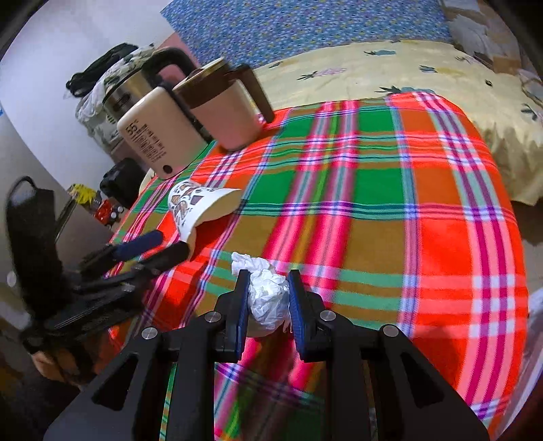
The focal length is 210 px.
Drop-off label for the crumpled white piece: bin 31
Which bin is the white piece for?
It is for bin 31.

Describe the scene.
A black gripper reaches over a surface covered with a bright red, green and pink striped cloth, with a crumpled white piece at its tips. A curled white printed piece and two jug-like containers are to the left. Behind the striped cloth is a pale yellow sheet with a dark floral pattern.

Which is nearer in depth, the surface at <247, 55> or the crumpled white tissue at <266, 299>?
The crumpled white tissue at <266, 299>

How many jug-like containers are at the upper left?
There are two jug-like containers.

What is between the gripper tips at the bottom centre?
A crumpled white tissue

